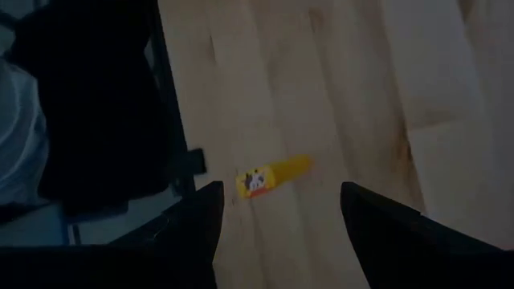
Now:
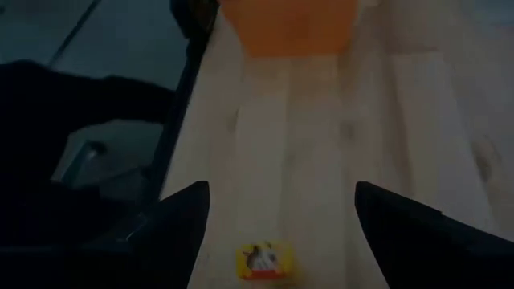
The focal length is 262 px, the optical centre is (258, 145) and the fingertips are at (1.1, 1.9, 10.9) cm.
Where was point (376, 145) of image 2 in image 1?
[347, 23]
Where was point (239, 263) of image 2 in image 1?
[241, 188]
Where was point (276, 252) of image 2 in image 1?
[262, 173]
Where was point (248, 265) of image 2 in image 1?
[247, 187]
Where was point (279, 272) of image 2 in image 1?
[268, 187]
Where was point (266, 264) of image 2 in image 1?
[258, 184]
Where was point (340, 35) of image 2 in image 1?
out of view
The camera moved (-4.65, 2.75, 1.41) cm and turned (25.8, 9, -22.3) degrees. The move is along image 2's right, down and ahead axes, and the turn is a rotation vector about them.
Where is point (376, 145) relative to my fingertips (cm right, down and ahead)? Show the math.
Same point in image 1: (347, 23)
Lens distortion: small
Without the rotation = (347, 23) rotated by (-25.8, -9, 22.3) degrees = (312, 178)
Disparity in x = 312 - 376 = -64 px
Pixels from centre = 312 - 258 = 54 px
Depth = (focal length * move right - pixels from centre * move ahead) / disparity = (262 * (-4.65) - 54 * 1.41) / (-64) = (-1218.3 - 76.14) / (-64) = -1294.44 / (-64) = 20.2 cm
Right of the camera = (x - centre x) * depth / focal length = (376 - 258) * 20.2 / 262 = 9.1 cm
Down from the camera = (y - centre y) * depth / focal length = (145 - 145) * 20.2 / 262 = 0.0 cm
From the fingertips = (right, down, depth) - fingertips = (9.1, 0.0, 20.2) - (1.1, 1.9, 10.9) = (8.0, -1.9, 9.3) cm
Would the fingertips close on that exact spot? no
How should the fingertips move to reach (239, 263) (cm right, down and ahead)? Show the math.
Same point in image 1: (241, 188)
Lens distortion: small
Without the rotation = (241, 188) rotated by (-25.8, -9, 22.3) degrees = (146, 307)
Disparity in x = 146 - 239 = -93 px
Pixels from centre = 146 - 258 = -112 px
Depth = (focal length * move right - pixels from centre * move ahead) / disparity = (262 * (-4.65) - (-112) * 1.41) / (-93) = (-1218.3 - (-157.92)) / (-93) = -1060.38 / (-93) = 11.4 cm
Right of the camera = (x - centre x) * depth / focal length = (239 - 258) * 11.4 / 262 = -0.8 cm
Down from the camera = (y - centre y) * depth / focal length = (263 - 145) * 11.4 / 262 = 5.1 cm
From the fingertips = (right, down, depth) - fingertips = (-0.8, 5.1, 11.4) - (1.1, 1.9, 10.9) = (-1.9, 3.2, 0.5) cm
Would the fingertips close on that exact spot? no
